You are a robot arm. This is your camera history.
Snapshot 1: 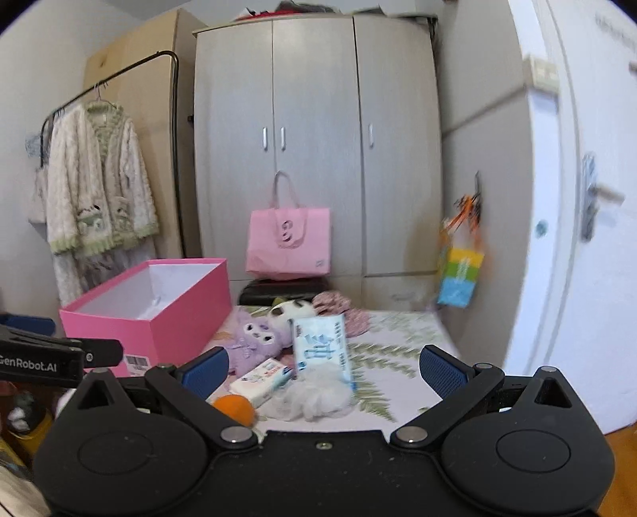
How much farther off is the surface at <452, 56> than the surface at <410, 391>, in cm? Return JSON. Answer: {"value_cm": 51.1}
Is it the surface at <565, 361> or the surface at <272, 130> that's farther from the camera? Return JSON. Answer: {"value": "surface at <272, 130>"}
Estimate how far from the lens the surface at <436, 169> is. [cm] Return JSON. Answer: {"value_cm": 114.1}
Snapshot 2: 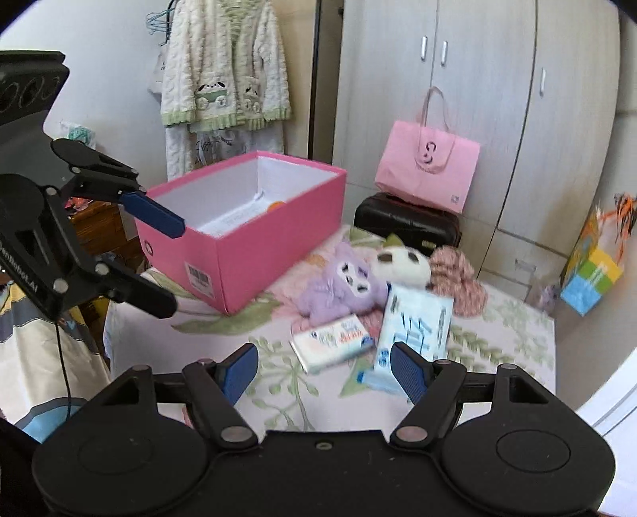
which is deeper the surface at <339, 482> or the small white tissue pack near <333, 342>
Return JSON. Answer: {"value": "small white tissue pack near <333, 342>"}
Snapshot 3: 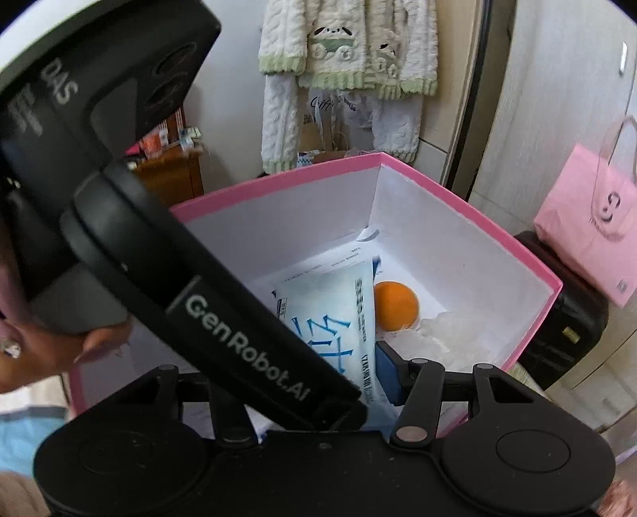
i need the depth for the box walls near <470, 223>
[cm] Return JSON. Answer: {"value_cm": 21.6}
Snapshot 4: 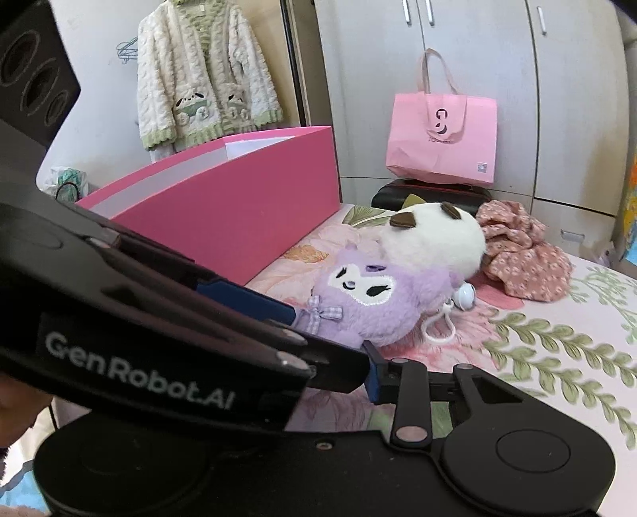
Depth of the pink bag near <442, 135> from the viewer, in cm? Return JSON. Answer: {"value_cm": 70.5}
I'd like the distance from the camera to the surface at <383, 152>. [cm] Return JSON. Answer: {"value_cm": 93.4}
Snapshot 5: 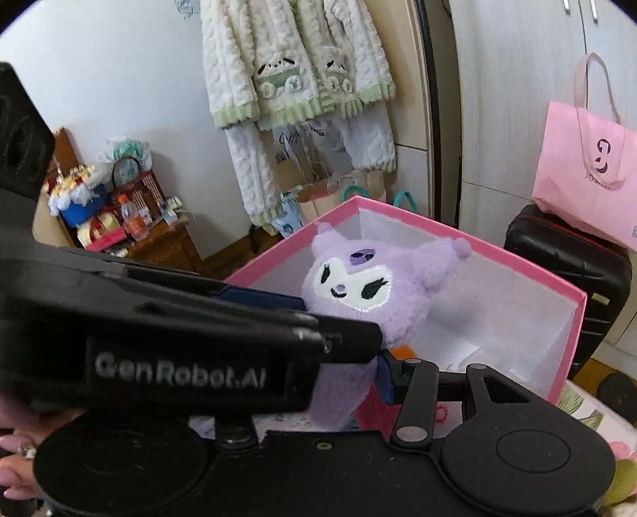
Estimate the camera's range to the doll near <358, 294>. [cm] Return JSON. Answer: {"value_cm": 13.0}
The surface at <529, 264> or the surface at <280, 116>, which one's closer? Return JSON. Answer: {"value": "surface at <529, 264>"}
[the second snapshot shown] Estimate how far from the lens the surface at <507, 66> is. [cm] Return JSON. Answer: {"value_cm": 64.2}
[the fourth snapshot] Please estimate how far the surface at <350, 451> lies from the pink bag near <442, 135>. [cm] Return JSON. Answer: {"value_cm": 85.2}
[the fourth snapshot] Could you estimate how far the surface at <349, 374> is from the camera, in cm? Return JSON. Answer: {"value_cm": 10.7}
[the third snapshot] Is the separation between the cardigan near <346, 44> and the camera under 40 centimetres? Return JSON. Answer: {"value": false}
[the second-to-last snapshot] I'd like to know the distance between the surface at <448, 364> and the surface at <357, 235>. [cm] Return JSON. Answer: {"value_cm": 18.5}
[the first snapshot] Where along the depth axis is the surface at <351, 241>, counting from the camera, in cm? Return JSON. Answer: {"value_cm": 123.4}
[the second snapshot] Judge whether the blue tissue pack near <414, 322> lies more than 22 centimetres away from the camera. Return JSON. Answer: {"value": true}
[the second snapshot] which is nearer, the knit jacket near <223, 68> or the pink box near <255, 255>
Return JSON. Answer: {"value": "pink box"}
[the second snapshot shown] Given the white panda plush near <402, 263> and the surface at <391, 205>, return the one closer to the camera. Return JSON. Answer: {"value": "white panda plush near <402, 263>"}
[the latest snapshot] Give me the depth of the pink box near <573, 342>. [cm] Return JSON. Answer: {"value_cm": 11.6}
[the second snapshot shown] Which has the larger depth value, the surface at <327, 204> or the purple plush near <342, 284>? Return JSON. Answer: {"value": "surface at <327, 204>"}
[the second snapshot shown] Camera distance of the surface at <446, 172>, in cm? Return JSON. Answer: {"value_cm": 85.7}
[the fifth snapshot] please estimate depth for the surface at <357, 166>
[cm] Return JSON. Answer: {"value_cm": 104.5}
